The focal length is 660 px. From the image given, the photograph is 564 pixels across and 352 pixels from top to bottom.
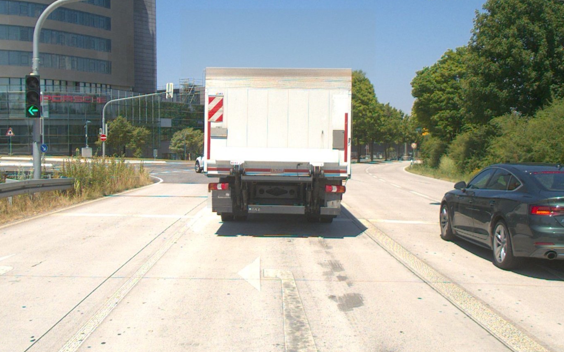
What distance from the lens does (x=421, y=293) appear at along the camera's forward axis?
7.31 meters

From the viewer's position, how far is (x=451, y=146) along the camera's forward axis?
183ft

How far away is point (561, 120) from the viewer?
101 feet

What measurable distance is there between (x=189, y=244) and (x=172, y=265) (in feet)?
6.51

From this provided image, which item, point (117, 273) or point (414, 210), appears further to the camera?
point (414, 210)

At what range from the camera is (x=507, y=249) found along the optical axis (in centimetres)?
913

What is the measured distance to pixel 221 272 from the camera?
27.2ft

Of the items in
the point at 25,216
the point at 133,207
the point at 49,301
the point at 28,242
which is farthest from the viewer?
the point at 133,207

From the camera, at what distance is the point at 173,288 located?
736cm

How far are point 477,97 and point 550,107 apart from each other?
6672 millimetres

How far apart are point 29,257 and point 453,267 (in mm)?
5783

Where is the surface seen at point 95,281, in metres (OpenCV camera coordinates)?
(-2.16, 1.17, 7.67)

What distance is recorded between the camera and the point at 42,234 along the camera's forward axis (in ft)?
38.0

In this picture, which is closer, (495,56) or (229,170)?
(229,170)

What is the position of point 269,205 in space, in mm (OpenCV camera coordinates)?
(-221, 499, 11713)

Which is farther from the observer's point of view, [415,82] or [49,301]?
[415,82]

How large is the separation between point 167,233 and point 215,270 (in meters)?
3.73

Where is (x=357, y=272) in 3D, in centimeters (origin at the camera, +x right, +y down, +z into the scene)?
(96, 117, 854)

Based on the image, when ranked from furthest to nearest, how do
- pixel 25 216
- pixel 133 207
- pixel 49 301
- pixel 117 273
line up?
pixel 133 207, pixel 25 216, pixel 117 273, pixel 49 301

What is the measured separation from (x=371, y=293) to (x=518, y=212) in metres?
2.85

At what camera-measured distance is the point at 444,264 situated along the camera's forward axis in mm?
9209

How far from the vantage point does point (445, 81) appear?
65039 mm

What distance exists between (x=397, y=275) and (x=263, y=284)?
1748mm
